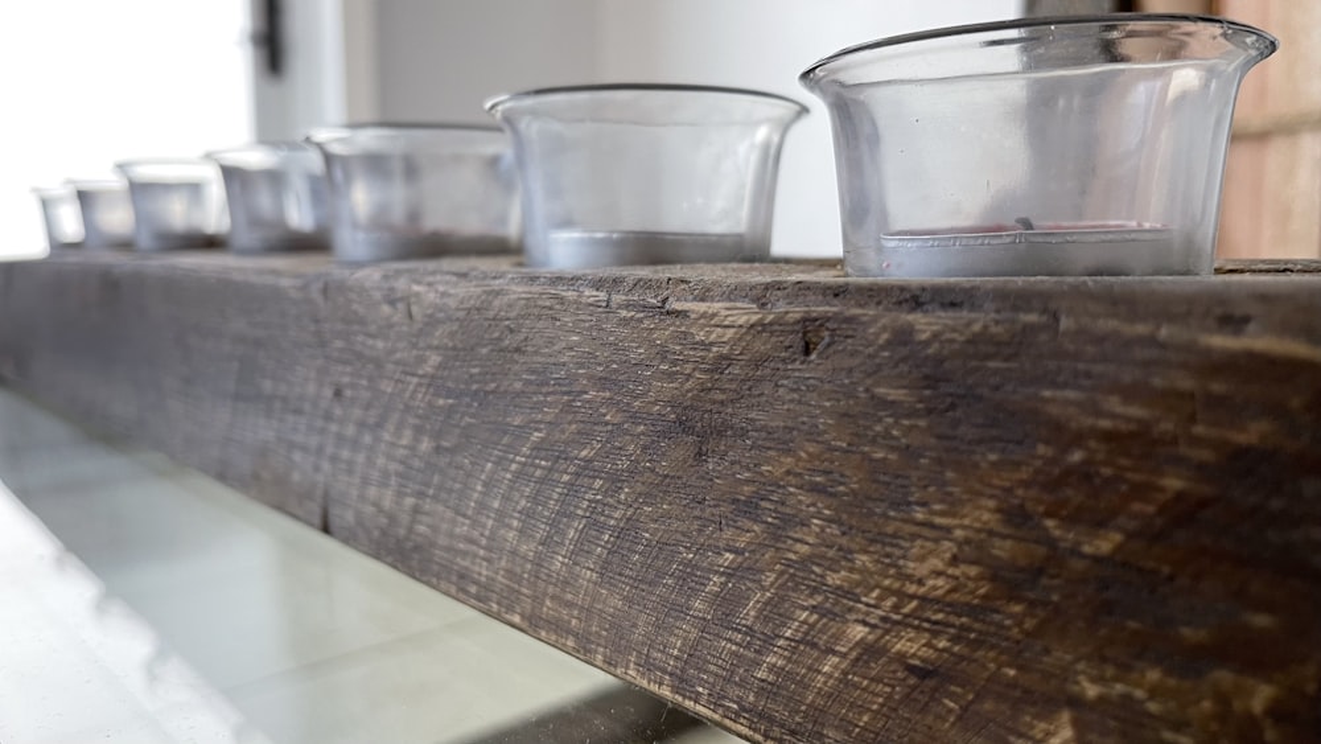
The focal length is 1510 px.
(1) Estimate depth: the clear glass cup at pixel x=1037, y=146.
Solution: 19.4 cm
